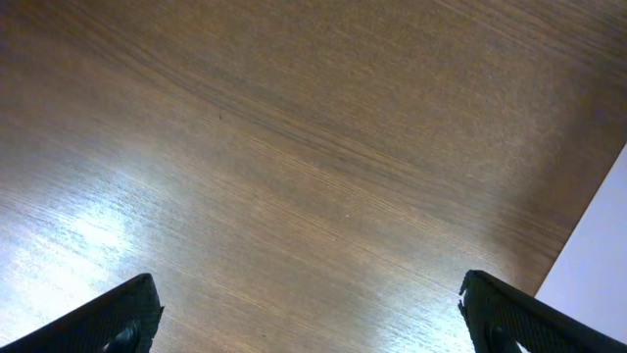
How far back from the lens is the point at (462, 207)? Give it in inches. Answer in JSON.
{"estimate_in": 11.9}
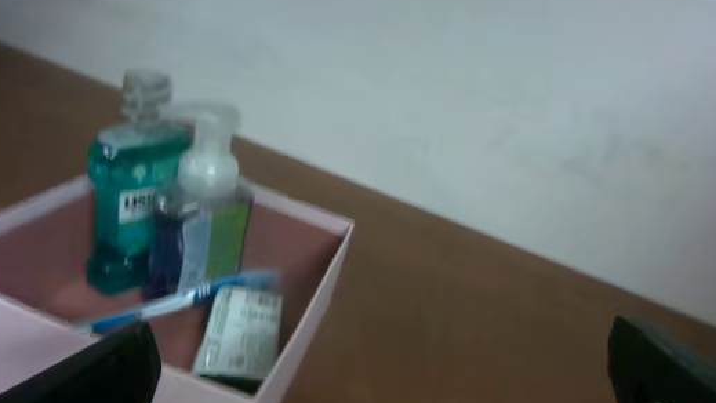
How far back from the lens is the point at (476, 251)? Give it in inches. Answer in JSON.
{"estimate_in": 23.3}
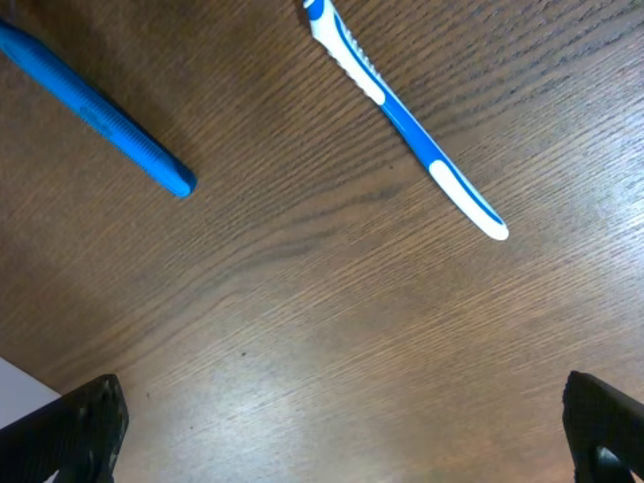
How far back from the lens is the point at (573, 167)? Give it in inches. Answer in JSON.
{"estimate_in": 6.9}
